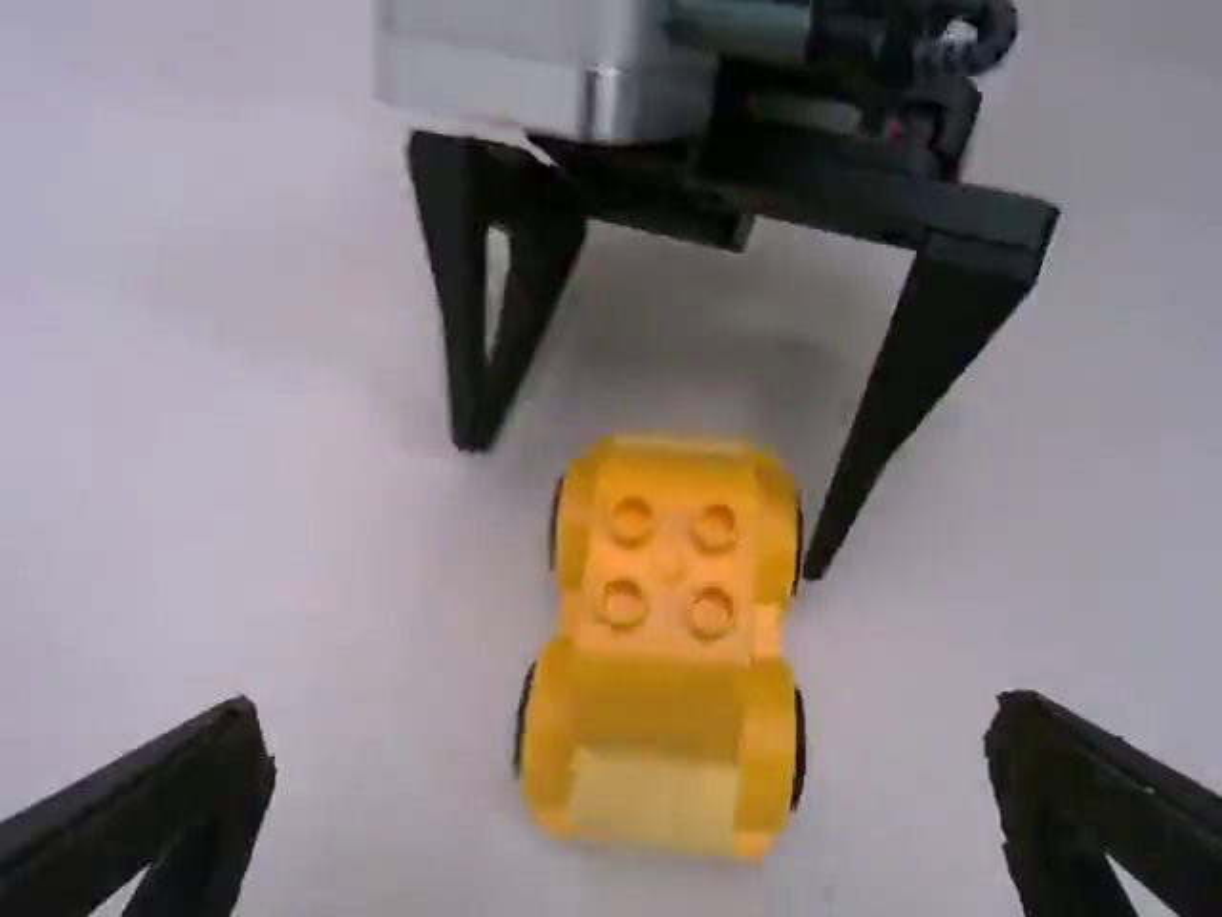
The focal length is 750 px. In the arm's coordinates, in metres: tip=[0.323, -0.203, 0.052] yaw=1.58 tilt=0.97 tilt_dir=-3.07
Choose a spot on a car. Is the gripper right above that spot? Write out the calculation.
Car: at (659, 711)
Spot straight below the gripper: (657, 783)
Offset right in the picture ≈ 0.001 m
Offset up in the picture ≈ 0.012 m
Picture right, in the arm's axes = (cos(yaw), sin(yaw)) = (cos(1.58), sin(1.58)) = (-0.009, 1.000)
Picture up, in the arm's axes = (-sin(yaw), cos(yaw)) = (-1.000, -0.009)
Move = offset right * picture right + offset up * picture up = 0.001 * (-0.009, 1.000) + 0.012 * (-1.000, -0.009) = (-0.012, 0.001) m
New position = tip + move = (0.323, -0.203) + (-0.012, 0.001) = (0.311, -0.202) m
Length of the move = sqrt((-0.012)^2 + 0.001^2) = 0.012 m
Lined up (within 0.02 m)? 0.012 < 0.02, so yes
